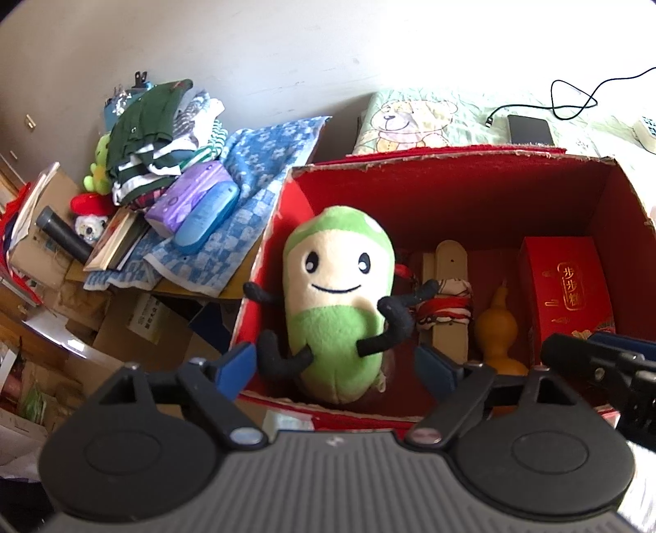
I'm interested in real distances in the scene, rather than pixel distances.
Please compute the straight-line distance between the spot at x=299, y=453 and the spot at x=274, y=247. approx. 18.2 cm
How far back from the lens is the spot at x=299, y=453? approx. 5.4 cm
I need the actual distance from the spot at x=339, y=395 to the spot at x=517, y=74, not the on-screen one. approx. 65.7 cm
Distance of the spot at x=339, y=395 from the lens? approx. 17.8 cm
Measure the spot at x=484, y=223 to the spot at x=184, y=250, straight line. approx. 41.0 cm
